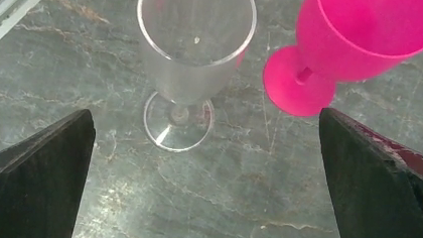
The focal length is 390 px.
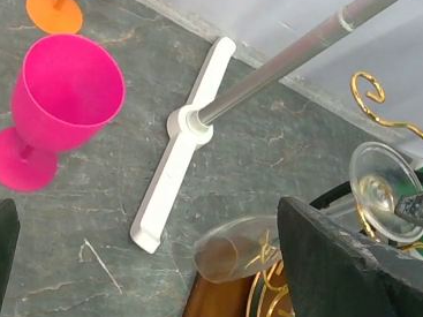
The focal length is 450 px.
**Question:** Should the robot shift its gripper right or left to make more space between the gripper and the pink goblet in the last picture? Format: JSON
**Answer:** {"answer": "right"}

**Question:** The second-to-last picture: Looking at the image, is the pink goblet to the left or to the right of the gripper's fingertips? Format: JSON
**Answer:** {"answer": "right"}

